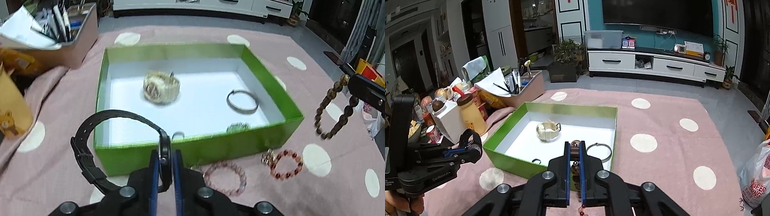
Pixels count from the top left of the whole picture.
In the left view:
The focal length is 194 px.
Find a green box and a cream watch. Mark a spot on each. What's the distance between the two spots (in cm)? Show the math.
Green box: at (228, 147), depth ≈ 22.4 cm
Cream watch: at (162, 87), depth ≈ 30.2 cm
Difference across the image ≈ 11.4 cm
Depth difference = 30.2 - 22.4 = 7.8 cm
Straight-line distance = √(difference across the image² + depth difference²) = √(11.4² + 7.8²) = 13.8 cm
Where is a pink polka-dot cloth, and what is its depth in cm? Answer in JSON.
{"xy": [39, 189], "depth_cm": 20.6}
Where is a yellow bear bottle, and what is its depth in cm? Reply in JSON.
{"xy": [2, 101], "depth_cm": 21.4}
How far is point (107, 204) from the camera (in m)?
0.069
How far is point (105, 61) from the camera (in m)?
0.298
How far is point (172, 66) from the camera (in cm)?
36.9
